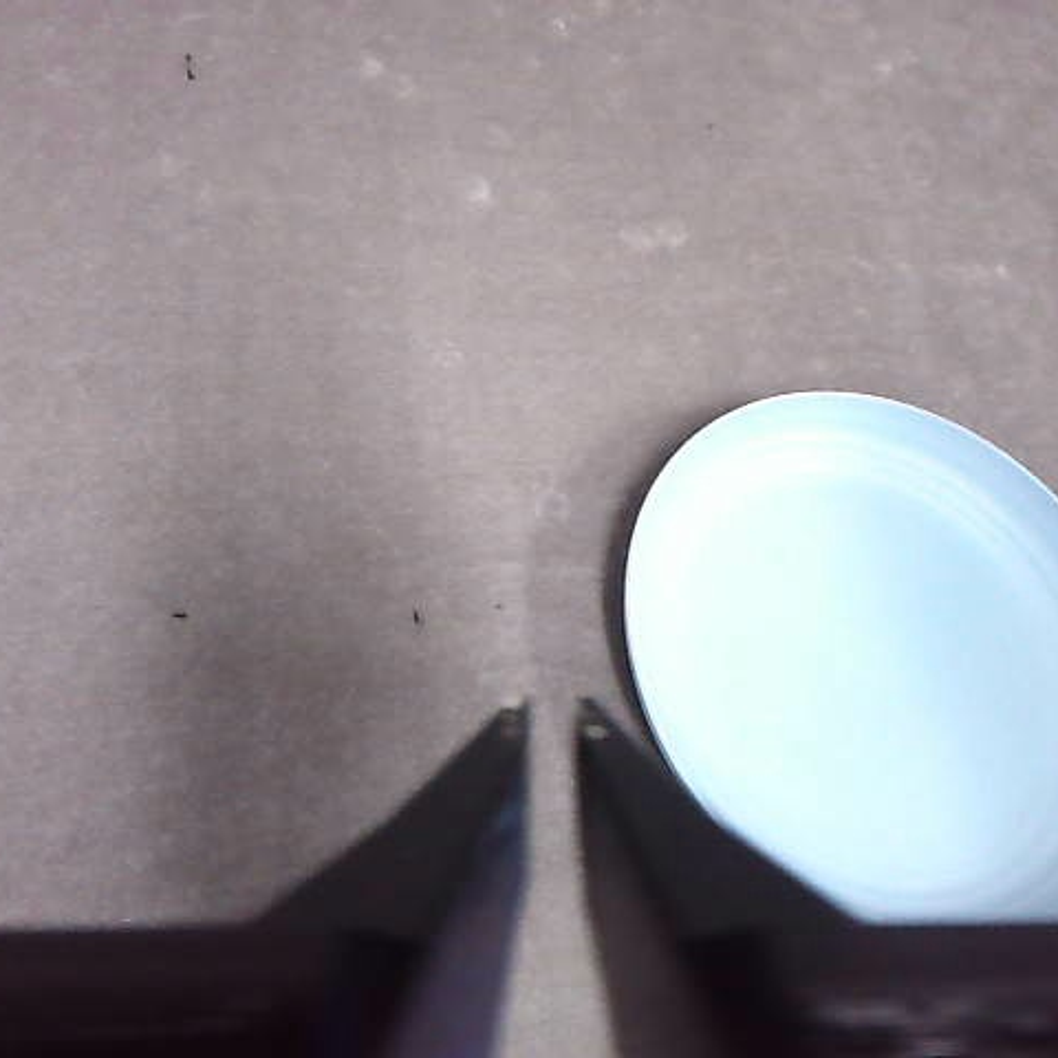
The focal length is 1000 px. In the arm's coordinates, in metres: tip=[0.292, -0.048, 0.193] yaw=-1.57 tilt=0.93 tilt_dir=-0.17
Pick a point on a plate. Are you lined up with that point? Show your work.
Plate: at (891, 651)
Where the gripper would land if lowered vertically: (413, 958)
Error right in the picture: about 0.165 m
Error up in the picture: about 0.108 m
Picture right, in the arm's axes = (cos(yaw), sin(yaw)) = (cos(-1.57), sin(-1.57)) = (0.001, -1.000)
Picture up, in the arm's axes = (-sin(yaw), cos(yaw)) = (1.000, 0.001)
Move = error right * picture right + error up * picture up = 0.165 * (0.001, -1.000) + 0.108 * (1.000, 0.001) = (0.108, -0.165) m
Target = tip + move = (0.292, -0.048) + (0.108, -0.165) = (0.400, -0.213) m
Distance to move = sqrt(0.108^2 + (-0.165)^2) = 0.197 m
Lined up (within 0.02 m)? 0.197 >= 0.02, so no
